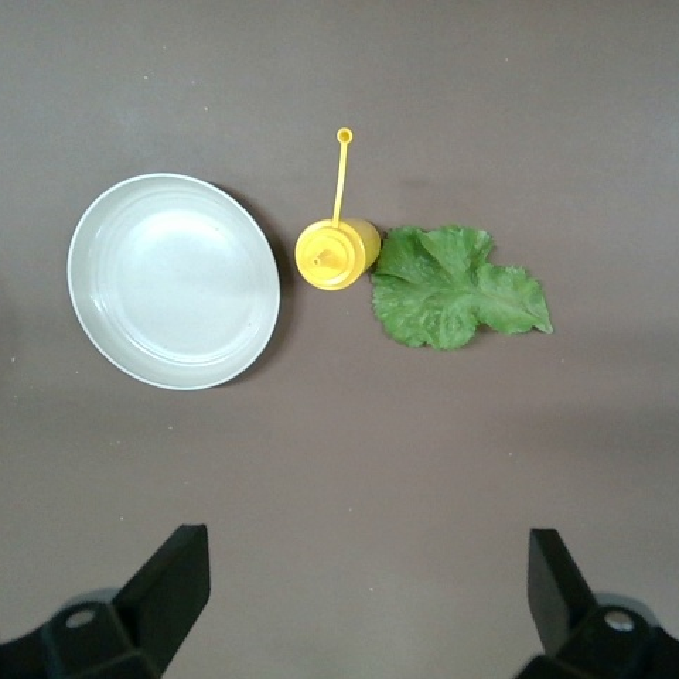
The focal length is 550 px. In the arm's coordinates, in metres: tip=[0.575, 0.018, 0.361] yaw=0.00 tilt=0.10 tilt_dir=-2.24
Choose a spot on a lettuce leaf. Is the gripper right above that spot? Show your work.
Lettuce leaf: pixel (439, 289)
Going straight down, the gripper lands at: (418, 332)
Error right in the image ≈ 0.019 m
Error up in the image ≈ 0.041 m
Image right, in the arm's axes = (cos(yaw), sin(yaw)) = (cos(0.00), sin(0.00)) = (1.000, 0.000)
Image up, in the arm's axes = (-sin(yaw), cos(yaw)) = (0.000, 1.000)
Move = error right × image right + error up × image up = 0.019 × (1.000, 0.000) + 0.041 × (0.000, 1.000) = (0.019, 0.041) m
New position = tip + move = (0.575, 0.018) + (0.019, 0.041) = (0.594, 0.059) m
Distance to move = √(0.019² + 0.041²) = 0.045 m
Lined up (within 0.02 m)? 0.045 ≥ 0.02, so no
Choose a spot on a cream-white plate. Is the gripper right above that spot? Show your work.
Cream-white plate: pixel (171, 268)
Going straight down, the gripper lands at: (418, 332)
Error right in the image ≈ -0.231 m
Error up in the image ≈ 0.061 m
Image right, in the arm's axes = (cos(yaw), sin(yaw)) = (cos(0.00), sin(0.00)) = (1.000, 0.000)
Image up, in the arm's axes = (-sin(yaw), cos(yaw)) = (0.000, 1.000)
Move = error right × image right + error up × image up = -0.231 × (1.000, 0.000) + 0.061 × (0.000, 1.000) = (-0.231, 0.061) m
New position = tip + move = (0.575, 0.018) + (-0.231, 0.061) = (0.344, 0.079) m
Distance to move = √((-0.231)² + 0.061²) = 0.239 m
Lined up (within 0.02 m)? 0.239 ≥ 0.02, so no
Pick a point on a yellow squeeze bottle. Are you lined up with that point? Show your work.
Yellow squeeze bottle: pixel (335, 248)
Going straight down, the gripper lands at: (418, 332)
Error right in the image ≈ -0.048 m
Error up in the image ≈ 0.082 m
Image right, in the arm's axes = (cos(yaw), sin(yaw)) = (cos(0.00), sin(0.00)) = (1.000, 0.000)
Image up, in the arm's axes = (-sin(yaw), cos(yaw)) = (0.000, 1.000)
Move = error right × image right + error up × image up = -0.048 × (1.000, 0.000) + 0.082 × (0.000, 1.000) = (-0.048, 0.082) m
New position = tip + move = (0.575, 0.018) + (-0.048, 0.082) = (0.527, 0.100) m
Distance to move = √((-0.048)² + 0.082²) = 0.095 m
Lined up (within 0.02 m)? 0.095 ≥ 0.02, so no
